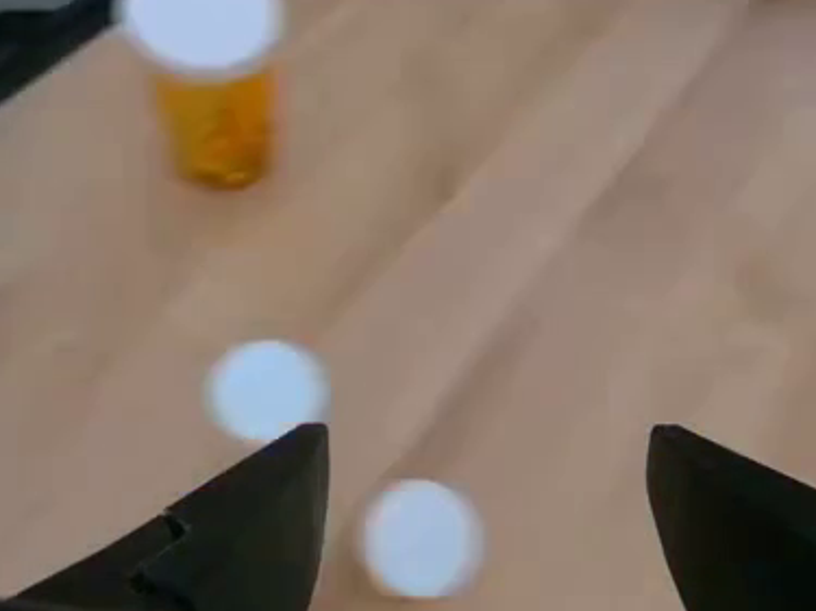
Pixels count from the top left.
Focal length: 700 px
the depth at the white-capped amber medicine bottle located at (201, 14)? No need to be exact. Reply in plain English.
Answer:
0.20 meters.
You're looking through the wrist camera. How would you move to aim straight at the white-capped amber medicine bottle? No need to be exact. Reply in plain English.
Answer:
0.08 meters to the left and 0.07 meters up should do it.
